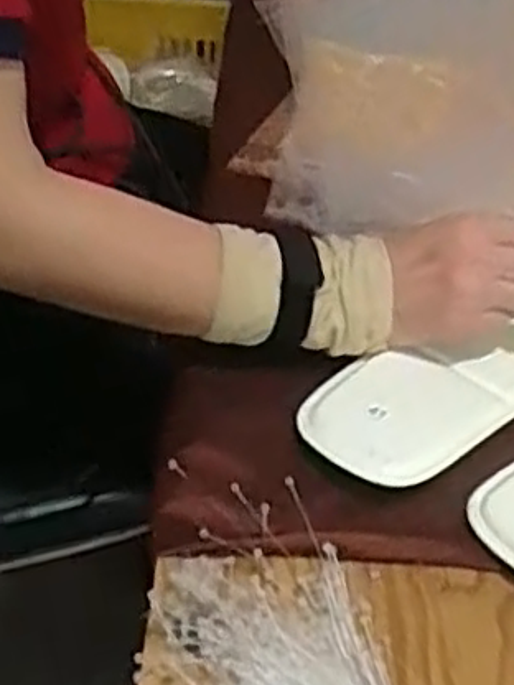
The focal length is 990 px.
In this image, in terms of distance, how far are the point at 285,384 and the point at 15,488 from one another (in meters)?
0.257

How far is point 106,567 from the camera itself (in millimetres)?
1115

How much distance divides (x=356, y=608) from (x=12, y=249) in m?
0.253

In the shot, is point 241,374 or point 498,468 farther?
point 241,374

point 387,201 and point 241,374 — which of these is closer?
point 241,374

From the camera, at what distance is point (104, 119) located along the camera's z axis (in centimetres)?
81.0

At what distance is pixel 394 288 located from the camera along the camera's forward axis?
0.586 metres

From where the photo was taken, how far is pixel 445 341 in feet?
1.944

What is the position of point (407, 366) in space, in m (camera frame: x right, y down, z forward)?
(0.092, 0.015, 0.598)

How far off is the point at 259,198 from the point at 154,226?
0.223 metres

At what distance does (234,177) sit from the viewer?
29.53 inches

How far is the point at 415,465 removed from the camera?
1.731 feet

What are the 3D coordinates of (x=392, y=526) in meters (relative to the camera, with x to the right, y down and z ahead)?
(0.073, 0.098, 0.520)

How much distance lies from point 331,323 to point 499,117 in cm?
32.7

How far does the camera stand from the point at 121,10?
1.424 m

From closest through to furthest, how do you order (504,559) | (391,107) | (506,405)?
(504,559), (506,405), (391,107)

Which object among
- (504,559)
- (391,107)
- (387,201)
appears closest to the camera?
(504,559)

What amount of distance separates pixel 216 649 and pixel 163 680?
0.030 meters

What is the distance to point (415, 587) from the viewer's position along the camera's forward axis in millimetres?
497

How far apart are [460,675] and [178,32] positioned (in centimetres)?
121.3

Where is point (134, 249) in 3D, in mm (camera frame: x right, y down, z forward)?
(-65, -50, 535)

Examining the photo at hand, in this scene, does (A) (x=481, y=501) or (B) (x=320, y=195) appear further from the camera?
(B) (x=320, y=195)

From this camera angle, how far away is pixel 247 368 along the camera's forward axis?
2.003ft
